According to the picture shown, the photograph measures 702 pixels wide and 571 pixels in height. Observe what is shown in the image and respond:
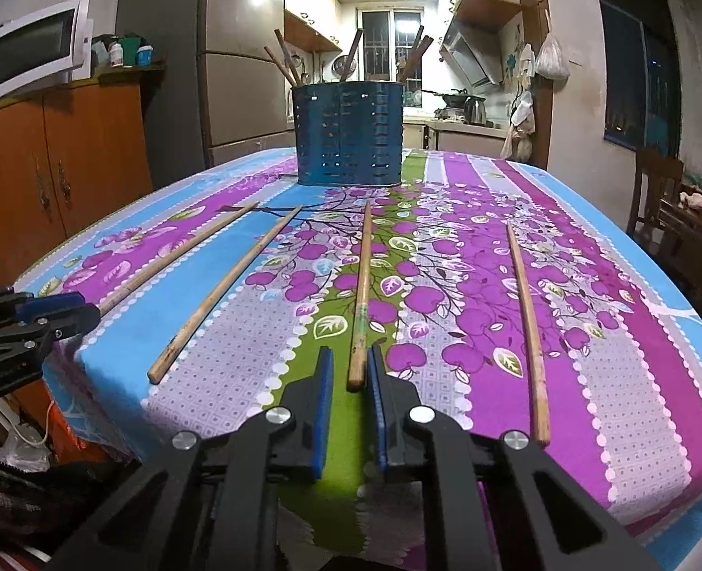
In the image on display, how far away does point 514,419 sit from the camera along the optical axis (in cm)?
10.3

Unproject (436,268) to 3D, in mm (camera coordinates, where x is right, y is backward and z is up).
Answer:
(59, -206, 12)

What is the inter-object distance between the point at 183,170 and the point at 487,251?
1102 millimetres

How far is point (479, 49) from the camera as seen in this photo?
1.642 metres

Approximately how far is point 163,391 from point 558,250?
31.0 cm

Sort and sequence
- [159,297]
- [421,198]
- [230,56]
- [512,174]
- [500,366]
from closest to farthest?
1. [500,366]
2. [159,297]
3. [421,198]
4. [512,174]
5. [230,56]

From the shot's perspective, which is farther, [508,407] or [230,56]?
[230,56]

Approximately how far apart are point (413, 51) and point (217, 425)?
433 millimetres

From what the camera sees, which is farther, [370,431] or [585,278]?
[585,278]

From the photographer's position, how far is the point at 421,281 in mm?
192

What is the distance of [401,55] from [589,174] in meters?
2.771

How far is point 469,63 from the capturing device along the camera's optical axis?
194.6 cm

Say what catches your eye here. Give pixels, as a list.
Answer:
- dark chair [653,190]
- microwave [36,50]

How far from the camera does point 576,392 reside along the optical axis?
0.354 feet

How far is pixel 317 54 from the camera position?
110.72 inches

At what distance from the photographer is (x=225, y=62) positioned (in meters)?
0.802

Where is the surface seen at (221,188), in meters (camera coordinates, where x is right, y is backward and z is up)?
(-0.205, -0.438, 0.155)

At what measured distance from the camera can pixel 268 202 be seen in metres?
0.346
